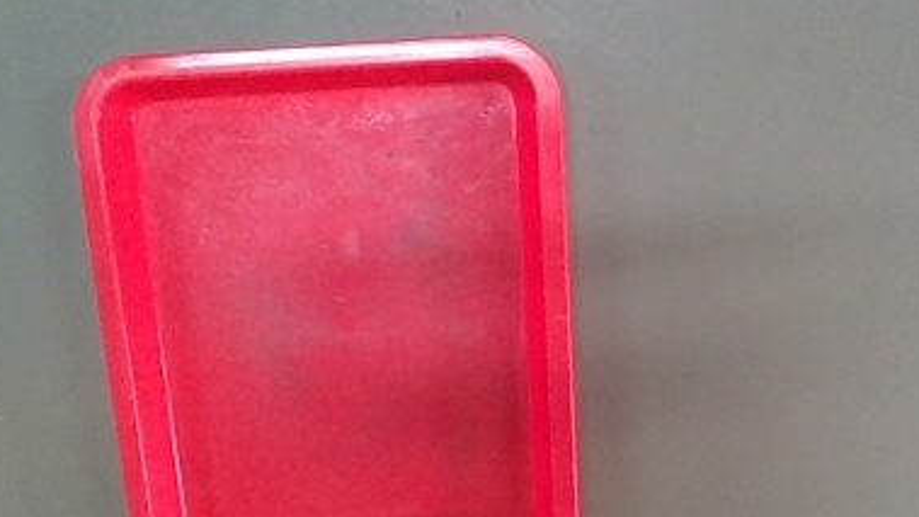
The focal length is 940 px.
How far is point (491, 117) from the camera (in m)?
0.537
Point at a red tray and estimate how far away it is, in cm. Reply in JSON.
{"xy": [328, 231], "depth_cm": 54.9}
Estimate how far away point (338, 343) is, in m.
0.563
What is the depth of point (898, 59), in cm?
53.5
